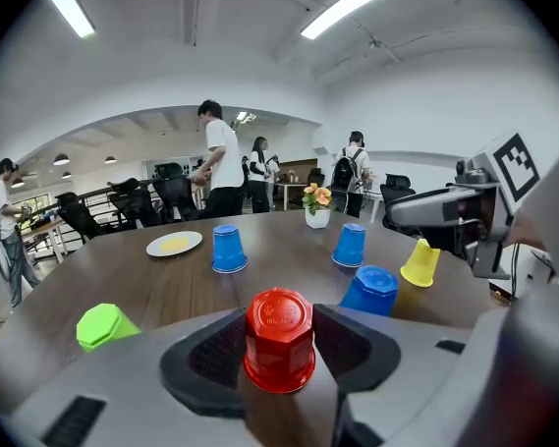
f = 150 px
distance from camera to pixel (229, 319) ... 0.1 meters
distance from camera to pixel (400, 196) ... 1.5 meters
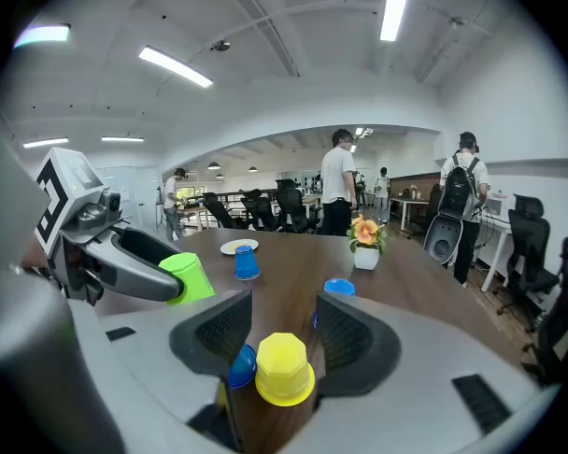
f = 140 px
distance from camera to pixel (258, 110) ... 2.5 meters
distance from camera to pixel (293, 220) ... 2.1 meters
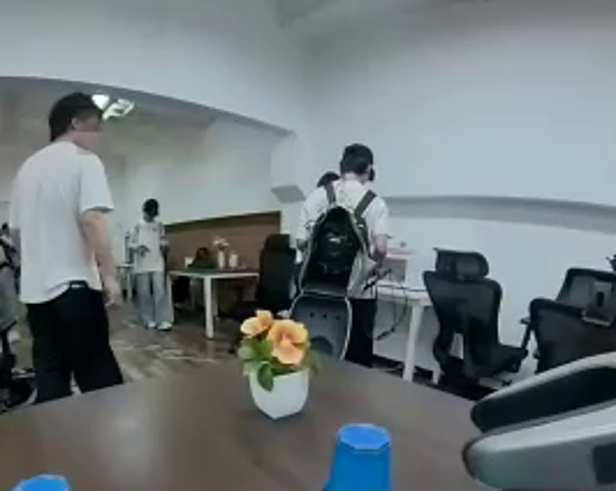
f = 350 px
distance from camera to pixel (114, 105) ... 4.1 meters
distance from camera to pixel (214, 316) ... 4.0 meters
